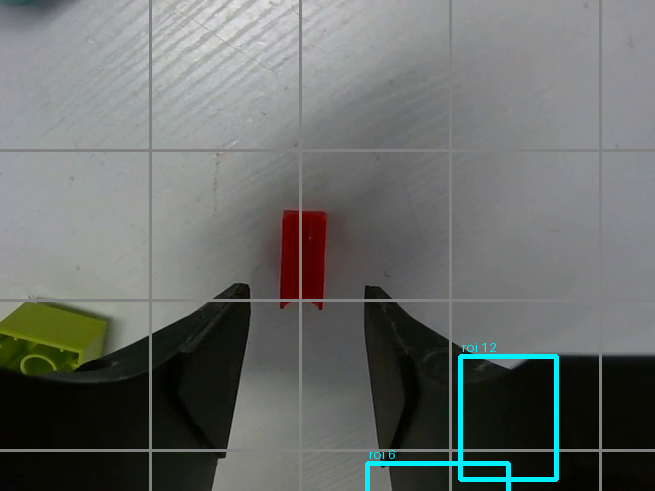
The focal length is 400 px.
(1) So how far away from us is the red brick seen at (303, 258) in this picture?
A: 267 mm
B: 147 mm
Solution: B
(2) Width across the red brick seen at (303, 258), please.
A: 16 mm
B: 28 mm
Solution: A
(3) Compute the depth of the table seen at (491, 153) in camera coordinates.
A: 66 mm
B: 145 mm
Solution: B
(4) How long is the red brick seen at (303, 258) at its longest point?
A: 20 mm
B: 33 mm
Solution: B
